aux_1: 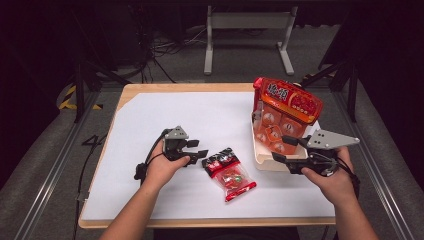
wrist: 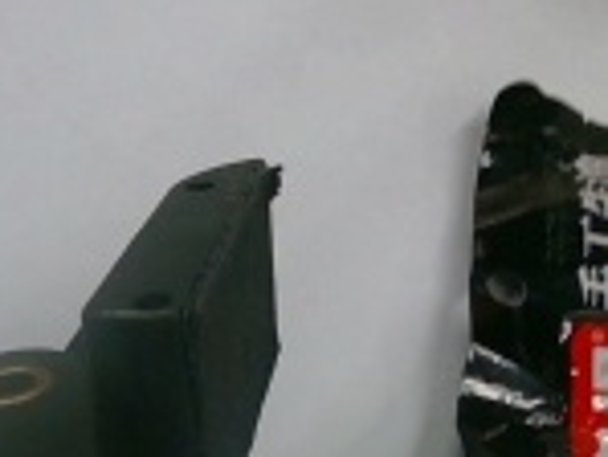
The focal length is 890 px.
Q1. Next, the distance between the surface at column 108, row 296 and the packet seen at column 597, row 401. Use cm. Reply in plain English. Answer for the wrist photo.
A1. As the crow flies, the surface at column 108, row 296 to the packet seen at column 597, row 401 is 10.6 cm.

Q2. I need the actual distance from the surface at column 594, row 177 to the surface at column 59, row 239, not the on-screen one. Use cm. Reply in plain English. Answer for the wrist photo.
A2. Taking depth into account, the surface at column 594, row 177 and the surface at column 59, row 239 are 11.4 cm apart.

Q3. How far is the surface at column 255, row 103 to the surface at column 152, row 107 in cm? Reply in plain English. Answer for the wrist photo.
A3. Straight-line distance, the surface at column 255, row 103 to the surface at column 152, row 107: 2.2 cm.

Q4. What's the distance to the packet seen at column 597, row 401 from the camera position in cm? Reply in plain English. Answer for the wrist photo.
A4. Looking through the camera, the packet seen at column 597, row 401 is about 15.7 cm away.

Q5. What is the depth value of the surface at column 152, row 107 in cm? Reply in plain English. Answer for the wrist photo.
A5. The surface at column 152, row 107 appears at a camera distance of 20.3 cm.

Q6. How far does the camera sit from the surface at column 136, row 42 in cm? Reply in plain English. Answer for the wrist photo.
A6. Along the camera's viewing axis, the surface at column 136, row 42 is 21.6 cm out.

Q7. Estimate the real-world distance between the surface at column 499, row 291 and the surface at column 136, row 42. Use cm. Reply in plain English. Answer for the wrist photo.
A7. From the surface at column 499, row 291 to the surface at column 136, row 42 it is 10.5 cm.

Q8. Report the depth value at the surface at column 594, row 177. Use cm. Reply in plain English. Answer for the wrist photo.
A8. Relative to the camera, the surface at column 594, row 177 sits at a depth of 19.4 cm.

